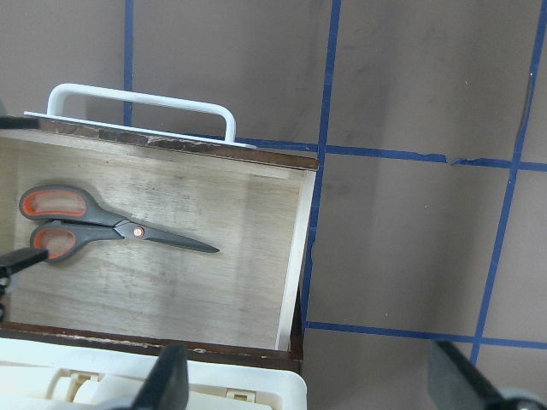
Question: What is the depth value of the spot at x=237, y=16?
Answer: 46.3 cm.

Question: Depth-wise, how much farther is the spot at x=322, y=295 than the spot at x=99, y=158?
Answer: 15.0 cm.

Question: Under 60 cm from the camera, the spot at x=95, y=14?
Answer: Yep.

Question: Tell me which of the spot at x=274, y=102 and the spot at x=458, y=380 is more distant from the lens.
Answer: The spot at x=274, y=102.

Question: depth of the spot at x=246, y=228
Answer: 38.8 cm.

